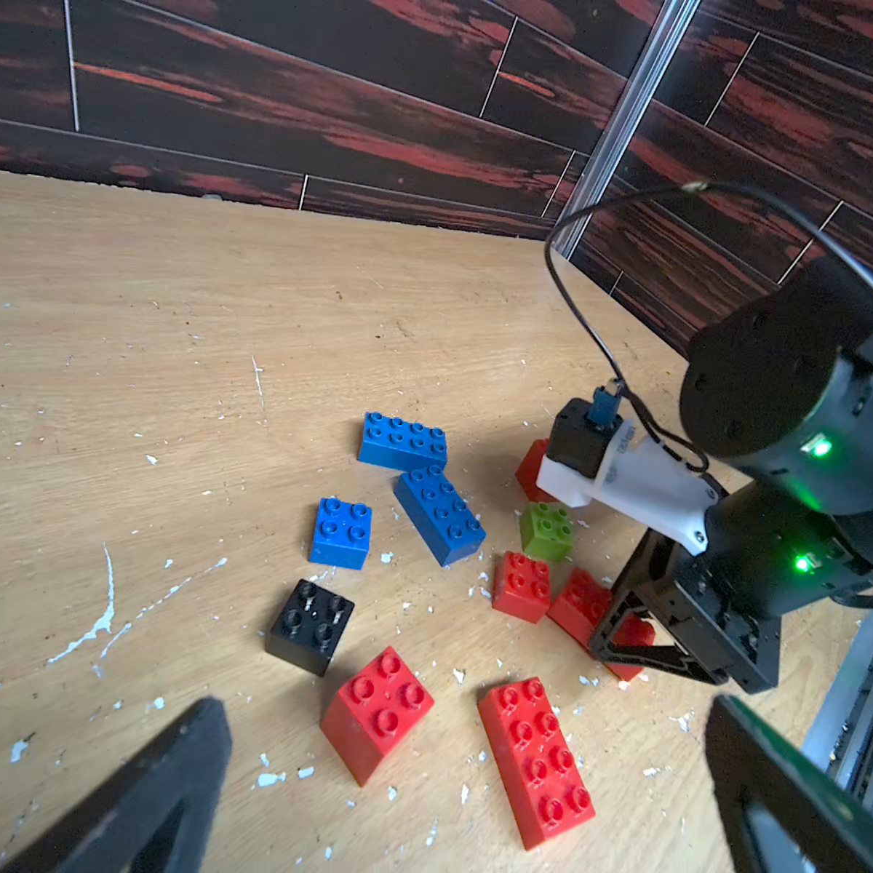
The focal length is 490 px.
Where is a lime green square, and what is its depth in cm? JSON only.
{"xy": [548, 532], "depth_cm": 34.2}
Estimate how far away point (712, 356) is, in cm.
19.0
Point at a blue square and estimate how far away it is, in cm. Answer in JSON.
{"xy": [344, 519], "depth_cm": 28.5}
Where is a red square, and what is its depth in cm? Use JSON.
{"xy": [523, 574], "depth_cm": 31.0}
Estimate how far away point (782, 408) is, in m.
0.16
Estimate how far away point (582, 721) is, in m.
0.28
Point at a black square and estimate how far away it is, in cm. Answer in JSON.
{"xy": [305, 634], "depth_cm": 23.2}
